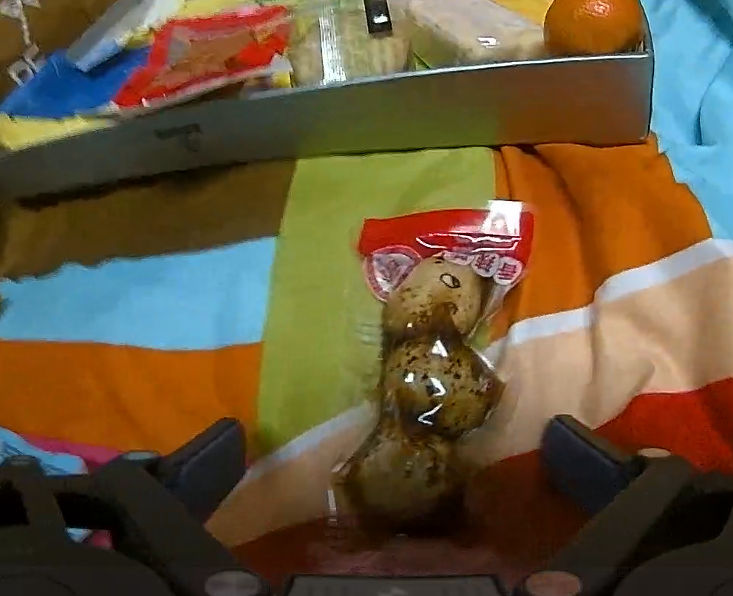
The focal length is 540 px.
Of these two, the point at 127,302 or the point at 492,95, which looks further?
the point at 127,302

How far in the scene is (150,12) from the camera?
384 mm

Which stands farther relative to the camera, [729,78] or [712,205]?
[729,78]

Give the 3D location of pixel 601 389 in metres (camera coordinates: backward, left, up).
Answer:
(-0.145, -0.067, -0.026)

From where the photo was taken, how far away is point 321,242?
0.192 meters

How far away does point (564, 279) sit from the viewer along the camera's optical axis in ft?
0.530

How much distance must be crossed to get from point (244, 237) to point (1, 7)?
0.303 meters

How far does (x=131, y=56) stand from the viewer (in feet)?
1.158

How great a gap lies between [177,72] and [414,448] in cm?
18.2

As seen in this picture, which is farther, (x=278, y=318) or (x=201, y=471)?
(x=278, y=318)

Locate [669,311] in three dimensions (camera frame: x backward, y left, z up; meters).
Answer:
(-0.137, -0.084, -0.004)

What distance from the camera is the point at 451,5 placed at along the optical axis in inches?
7.96

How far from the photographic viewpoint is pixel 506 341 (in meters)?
0.158

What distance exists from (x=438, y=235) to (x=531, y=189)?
0.037 metres

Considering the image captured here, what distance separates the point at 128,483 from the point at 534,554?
96 mm

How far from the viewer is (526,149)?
18.9 cm

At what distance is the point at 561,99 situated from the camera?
0.167 meters

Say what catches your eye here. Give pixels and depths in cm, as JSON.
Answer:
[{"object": "orange", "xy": [593, 15], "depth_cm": 14.8}, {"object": "stripy blanket", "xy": [721, 313], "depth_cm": 12.4}, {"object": "grey box", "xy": [463, 121], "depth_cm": 18.4}, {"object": "egg packet", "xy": [433, 364], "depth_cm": 14.3}]
